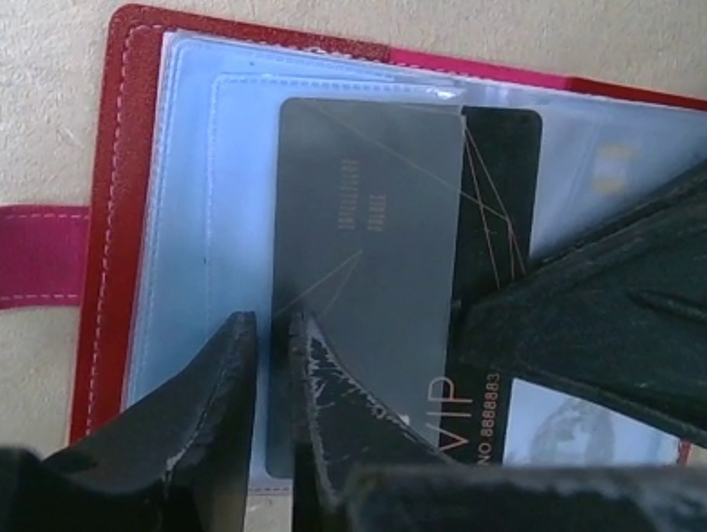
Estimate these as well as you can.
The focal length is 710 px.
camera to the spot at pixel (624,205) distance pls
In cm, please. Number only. 16.6
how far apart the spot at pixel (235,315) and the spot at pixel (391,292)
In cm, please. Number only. 3.5
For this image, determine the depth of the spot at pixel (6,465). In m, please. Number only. 0.033
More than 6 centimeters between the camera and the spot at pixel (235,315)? Yes.
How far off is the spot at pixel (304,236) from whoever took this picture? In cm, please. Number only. 14.8
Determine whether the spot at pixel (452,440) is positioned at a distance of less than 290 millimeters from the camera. Yes.
